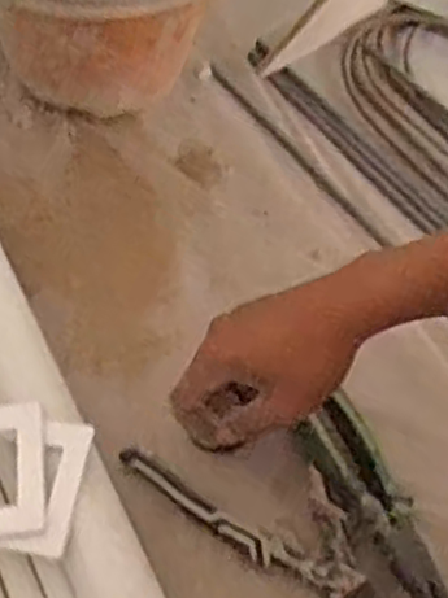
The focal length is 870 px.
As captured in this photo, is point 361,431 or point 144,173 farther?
point 144,173

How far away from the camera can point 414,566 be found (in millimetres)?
569

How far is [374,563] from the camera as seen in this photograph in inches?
22.36

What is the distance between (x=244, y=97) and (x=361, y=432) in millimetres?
363

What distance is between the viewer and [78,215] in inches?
28.41

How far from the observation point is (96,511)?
0.535m

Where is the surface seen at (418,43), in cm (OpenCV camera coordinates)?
(18.9, -25.0, 86.2)

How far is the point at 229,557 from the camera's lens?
0.566 m

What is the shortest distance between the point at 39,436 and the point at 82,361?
0.363ft

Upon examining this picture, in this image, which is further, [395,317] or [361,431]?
[361,431]

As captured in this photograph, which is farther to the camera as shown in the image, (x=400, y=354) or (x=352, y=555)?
(x=400, y=354)

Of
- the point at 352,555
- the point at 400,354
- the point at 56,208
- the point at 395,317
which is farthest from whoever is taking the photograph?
the point at 56,208

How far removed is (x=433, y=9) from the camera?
86.4 cm

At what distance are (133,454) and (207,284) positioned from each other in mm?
162

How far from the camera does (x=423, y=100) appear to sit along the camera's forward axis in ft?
2.703

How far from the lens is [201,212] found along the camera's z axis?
0.741 metres

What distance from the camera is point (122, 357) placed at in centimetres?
65.8

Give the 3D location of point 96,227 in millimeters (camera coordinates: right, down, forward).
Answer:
(-107, -60, 718)

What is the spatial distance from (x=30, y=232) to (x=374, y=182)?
30.7 centimetres

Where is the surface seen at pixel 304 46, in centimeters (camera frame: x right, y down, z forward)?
(8.1, -25.9, 89.3)

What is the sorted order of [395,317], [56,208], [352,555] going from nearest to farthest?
1. [395,317]
2. [352,555]
3. [56,208]

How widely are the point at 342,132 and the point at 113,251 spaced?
0.249m

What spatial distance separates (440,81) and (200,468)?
1.514 feet
